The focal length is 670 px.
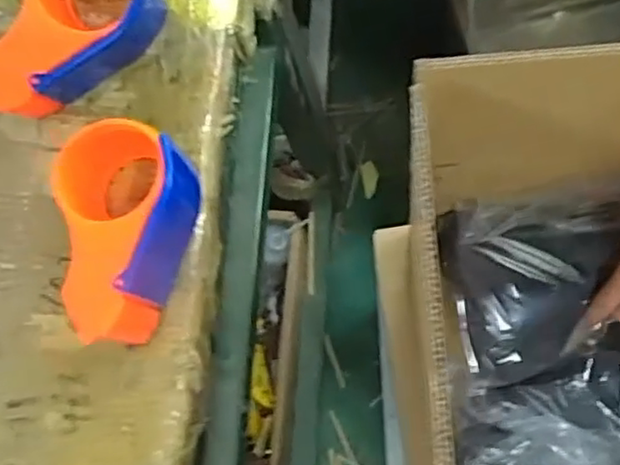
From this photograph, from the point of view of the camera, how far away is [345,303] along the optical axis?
131.1cm

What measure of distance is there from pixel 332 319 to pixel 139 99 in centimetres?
80.4

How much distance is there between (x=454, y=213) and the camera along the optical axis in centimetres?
61.7

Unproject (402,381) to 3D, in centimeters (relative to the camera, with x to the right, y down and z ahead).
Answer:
(11.6, 18.5, 82.2)

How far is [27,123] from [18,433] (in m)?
0.241

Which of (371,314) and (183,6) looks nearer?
(183,6)

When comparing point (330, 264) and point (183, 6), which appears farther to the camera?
point (330, 264)

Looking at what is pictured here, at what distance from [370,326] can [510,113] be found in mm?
906

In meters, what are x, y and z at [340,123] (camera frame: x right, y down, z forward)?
(0.066, -0.228, 1.406)

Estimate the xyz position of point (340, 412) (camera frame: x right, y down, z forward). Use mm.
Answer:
(61, 342, 1268)

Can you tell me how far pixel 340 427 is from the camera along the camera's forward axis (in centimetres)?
127.0

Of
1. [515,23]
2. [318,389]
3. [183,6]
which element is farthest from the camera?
[318,389]

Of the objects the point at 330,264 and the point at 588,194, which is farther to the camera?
the point at 330,264

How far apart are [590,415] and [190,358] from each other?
13.90 inches

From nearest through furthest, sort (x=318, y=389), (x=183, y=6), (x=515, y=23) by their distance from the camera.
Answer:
(x=183, y=6), (x=515, y=23), (x=318, y=389)

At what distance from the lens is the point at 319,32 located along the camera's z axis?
1377 millimetres

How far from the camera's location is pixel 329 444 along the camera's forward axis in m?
1.262

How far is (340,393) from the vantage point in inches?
50.06

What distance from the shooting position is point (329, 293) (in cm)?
132.0

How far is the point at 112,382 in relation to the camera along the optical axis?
515 millimetres

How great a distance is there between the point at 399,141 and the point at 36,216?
0.996 metres

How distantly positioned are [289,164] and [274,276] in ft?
0.718

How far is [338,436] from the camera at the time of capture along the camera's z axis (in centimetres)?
126.1
